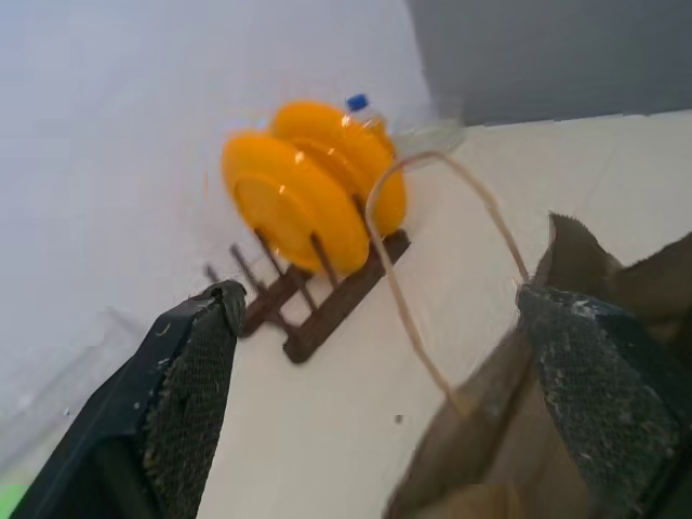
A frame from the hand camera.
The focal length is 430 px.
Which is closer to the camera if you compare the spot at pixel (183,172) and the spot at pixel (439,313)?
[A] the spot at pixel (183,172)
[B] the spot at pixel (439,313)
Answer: [B] the spot at pixel (439,313)
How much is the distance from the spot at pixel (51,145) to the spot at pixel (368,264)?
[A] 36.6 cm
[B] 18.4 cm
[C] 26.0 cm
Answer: [A] 36.6 cm
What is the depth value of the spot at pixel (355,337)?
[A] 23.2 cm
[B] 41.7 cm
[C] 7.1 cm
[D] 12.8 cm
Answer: [B] 41.7 cm
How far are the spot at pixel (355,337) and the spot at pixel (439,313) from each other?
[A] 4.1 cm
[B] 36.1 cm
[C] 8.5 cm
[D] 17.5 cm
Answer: [C] 8.5 cm
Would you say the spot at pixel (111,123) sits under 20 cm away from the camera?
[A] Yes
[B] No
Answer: [B] No
